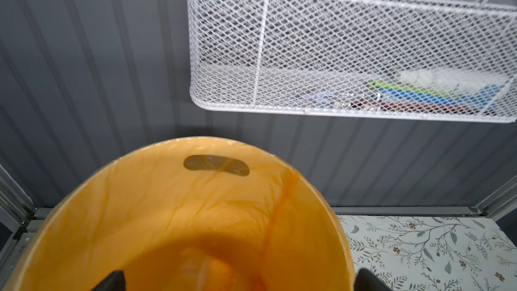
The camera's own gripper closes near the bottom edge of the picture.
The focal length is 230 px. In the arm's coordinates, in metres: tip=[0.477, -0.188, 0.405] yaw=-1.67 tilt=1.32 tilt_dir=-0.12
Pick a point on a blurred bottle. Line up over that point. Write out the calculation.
Blurred bottle: at (211, 280)
Going straight down, the gripper lands: below the image
Error right in the image ≈ -0.018 m
Error up in the image ≈ 0.102 m
Image right, in the arm's axes = (cos(yaw), sin(yaw)) = (cos(-1.67), sin(-1.67)) = (-0.099, -0.995)
Image up, in the arm's axes = (-sin(yaw), cos(yaw)) = (0.995, -0.099)
Move = error right × image right + error up × image up = -0.018 × (-0.099, -0.995) + 0.102 × (0.995, -0.099) = (0.103, 0.008) m
Target = tip + move = (0.477, -0.188) + (0.103, 0.008) = (0.580, -0.180) m
Distance to move = √(0.103² + 0.008²) = 0.103 m
Already lined up (within 0.02 m)? 0.103 ≥ 0.02, so no
